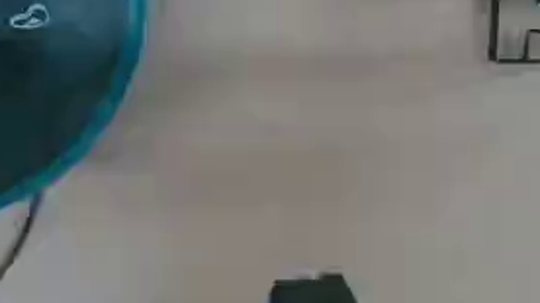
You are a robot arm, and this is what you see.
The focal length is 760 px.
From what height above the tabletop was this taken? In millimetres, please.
around 592 mm
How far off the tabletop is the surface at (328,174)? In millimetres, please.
around 0 mm
